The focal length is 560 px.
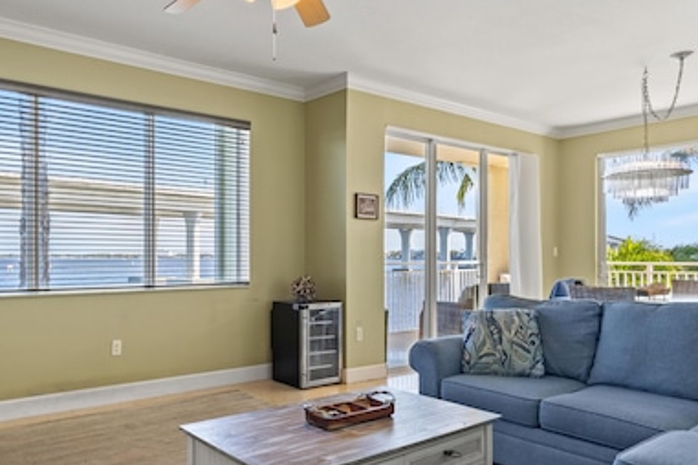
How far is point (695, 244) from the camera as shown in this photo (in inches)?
270

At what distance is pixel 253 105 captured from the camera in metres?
5.03

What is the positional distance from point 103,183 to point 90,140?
1.09 feet

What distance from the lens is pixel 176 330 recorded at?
436cm

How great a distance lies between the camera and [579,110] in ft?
21.9

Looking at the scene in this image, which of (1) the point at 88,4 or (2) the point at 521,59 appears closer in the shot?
(1) the point at 88,4

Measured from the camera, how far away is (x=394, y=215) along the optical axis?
5.64 m

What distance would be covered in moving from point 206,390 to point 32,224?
74.4 inches

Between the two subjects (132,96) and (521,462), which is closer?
(521,462)

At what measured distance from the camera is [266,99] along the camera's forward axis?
16.9ft

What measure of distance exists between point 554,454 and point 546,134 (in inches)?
214

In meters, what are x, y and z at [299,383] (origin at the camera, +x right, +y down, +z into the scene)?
(-0.43, 1.27, 4.61)

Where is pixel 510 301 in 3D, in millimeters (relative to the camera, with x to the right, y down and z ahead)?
(980, 440, 3678)

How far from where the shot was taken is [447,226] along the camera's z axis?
6233mm

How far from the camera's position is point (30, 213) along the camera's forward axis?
361cm

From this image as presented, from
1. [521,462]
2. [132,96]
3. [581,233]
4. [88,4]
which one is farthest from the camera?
[581,233]

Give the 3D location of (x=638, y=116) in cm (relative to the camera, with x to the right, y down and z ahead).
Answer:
(317, -128, 700)

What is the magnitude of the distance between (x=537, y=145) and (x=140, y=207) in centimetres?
506

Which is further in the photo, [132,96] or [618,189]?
[618,189]

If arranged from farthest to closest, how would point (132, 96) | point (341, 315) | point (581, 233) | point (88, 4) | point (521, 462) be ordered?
point (581, 233), point (341, 315), point (132, 96), point (88, 4), point (521, 462)

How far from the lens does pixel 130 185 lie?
417 centimetres

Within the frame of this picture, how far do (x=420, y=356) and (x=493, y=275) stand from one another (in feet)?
12.3

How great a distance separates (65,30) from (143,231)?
1.54 meters
